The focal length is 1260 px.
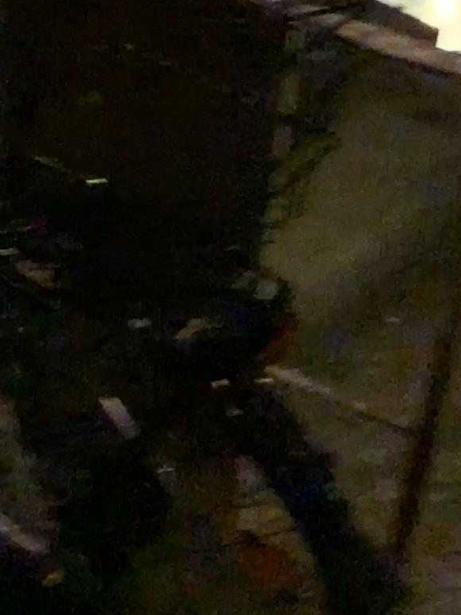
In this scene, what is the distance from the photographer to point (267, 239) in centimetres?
120

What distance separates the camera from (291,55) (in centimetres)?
129

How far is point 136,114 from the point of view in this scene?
1.48 metres

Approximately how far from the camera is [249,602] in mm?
1674
